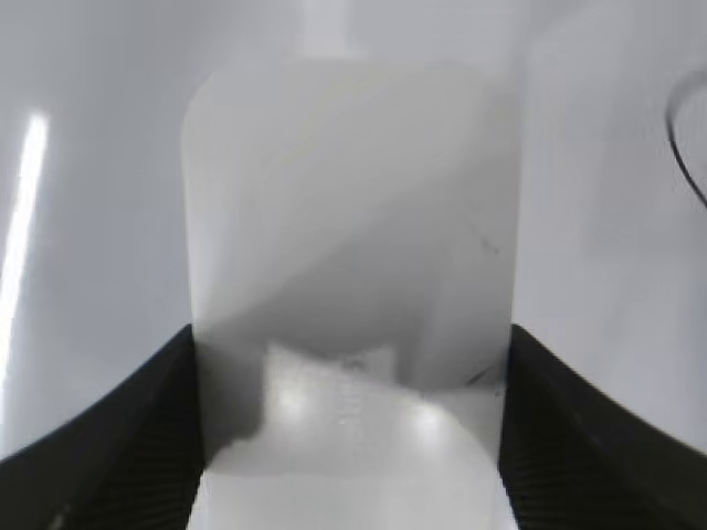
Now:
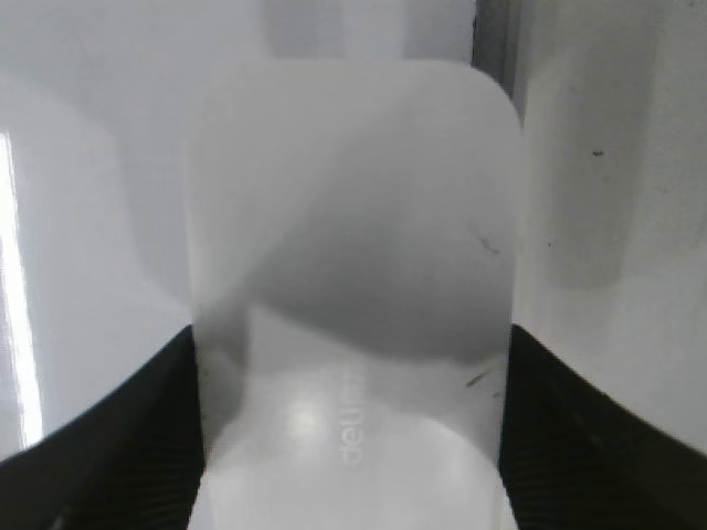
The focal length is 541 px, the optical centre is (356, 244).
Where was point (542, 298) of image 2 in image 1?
out of view
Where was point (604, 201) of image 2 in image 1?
out of view
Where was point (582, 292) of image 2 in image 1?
out of view
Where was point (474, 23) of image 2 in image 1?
out of view
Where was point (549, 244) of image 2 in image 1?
out of view
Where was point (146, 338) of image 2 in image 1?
hidden
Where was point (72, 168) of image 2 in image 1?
hidden
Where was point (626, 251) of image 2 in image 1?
out of view
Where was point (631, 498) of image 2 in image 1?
on the gripper
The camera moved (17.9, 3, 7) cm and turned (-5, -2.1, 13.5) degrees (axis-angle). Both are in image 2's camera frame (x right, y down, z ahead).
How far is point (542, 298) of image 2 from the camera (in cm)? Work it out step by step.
Same point in image 1: out of view, so can't triangulate
Depth ≈ 20.0 cm
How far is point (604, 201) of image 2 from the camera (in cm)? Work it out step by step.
Same point in image 1: out of view, so can't triangulate
Depth ≈ 19.1 cm
